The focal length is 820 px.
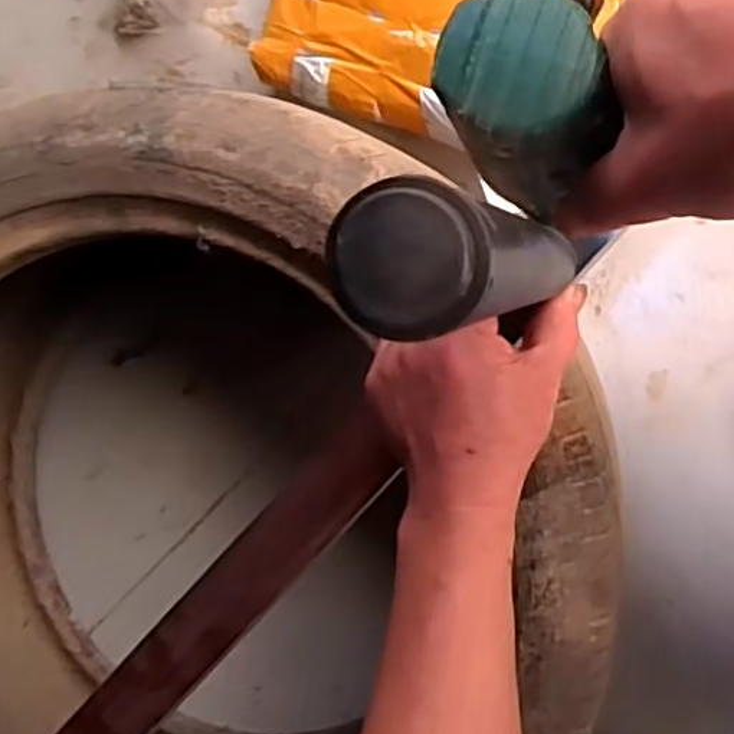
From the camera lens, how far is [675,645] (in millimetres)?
678

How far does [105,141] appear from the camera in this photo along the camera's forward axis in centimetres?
53.5

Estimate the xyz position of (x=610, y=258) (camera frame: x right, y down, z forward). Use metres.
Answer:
(0.210, -0.093, 0.664)

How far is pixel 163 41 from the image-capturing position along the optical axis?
0.768m

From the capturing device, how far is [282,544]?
0.476 metres

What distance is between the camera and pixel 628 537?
2.279 ft

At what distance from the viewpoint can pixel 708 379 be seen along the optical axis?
0.650 metres

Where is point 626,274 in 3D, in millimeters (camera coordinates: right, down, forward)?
(223, -80, 661)

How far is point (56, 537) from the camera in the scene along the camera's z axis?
0.832 meters

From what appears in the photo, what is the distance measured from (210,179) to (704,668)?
543mm

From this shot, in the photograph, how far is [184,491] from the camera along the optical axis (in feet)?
2.671

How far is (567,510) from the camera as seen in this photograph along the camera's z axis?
478 millimetres

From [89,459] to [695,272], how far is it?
581 millimetres

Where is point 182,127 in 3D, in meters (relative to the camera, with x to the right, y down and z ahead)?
(-0.109, -0.150, 0.520)

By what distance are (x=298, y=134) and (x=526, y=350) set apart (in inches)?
8.33
